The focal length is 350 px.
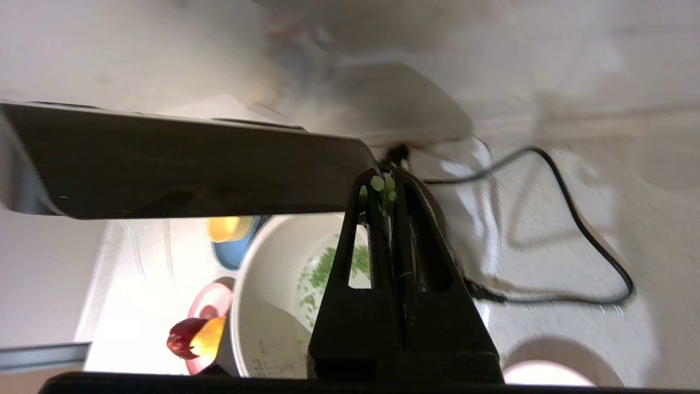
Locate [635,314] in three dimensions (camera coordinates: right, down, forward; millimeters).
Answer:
(287, 117, 350)

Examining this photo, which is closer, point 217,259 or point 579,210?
point 579,210

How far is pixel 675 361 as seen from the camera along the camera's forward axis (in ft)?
1.073

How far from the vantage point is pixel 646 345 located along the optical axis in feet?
1.116

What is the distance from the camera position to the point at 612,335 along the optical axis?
0.357m

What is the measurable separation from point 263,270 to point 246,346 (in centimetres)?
9.1

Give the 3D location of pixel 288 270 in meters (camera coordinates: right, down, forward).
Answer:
(-0.082, 0.097, 0.473)

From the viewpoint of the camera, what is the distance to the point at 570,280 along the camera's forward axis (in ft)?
1.288

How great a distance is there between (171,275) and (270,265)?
0.532 meters

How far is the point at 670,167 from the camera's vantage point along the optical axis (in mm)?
352

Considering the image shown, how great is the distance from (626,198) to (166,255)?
93.8 centimetres

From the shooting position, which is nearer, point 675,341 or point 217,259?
point 675,341

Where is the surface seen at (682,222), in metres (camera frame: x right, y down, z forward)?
(0.329, 0.024, 0.344)

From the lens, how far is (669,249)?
0.346 meters

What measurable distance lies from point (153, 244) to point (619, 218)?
101.3 centimetres

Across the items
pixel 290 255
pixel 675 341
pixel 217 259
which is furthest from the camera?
pixel 217 259

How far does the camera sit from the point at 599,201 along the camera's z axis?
39.1 cm

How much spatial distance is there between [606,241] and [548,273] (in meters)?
0.069

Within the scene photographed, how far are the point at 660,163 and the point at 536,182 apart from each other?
0.402 ft

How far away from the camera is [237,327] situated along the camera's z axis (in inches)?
16.61

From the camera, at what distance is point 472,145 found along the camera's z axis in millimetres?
512

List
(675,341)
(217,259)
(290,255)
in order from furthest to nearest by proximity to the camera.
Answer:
(217,259), (290,255), (675,341)
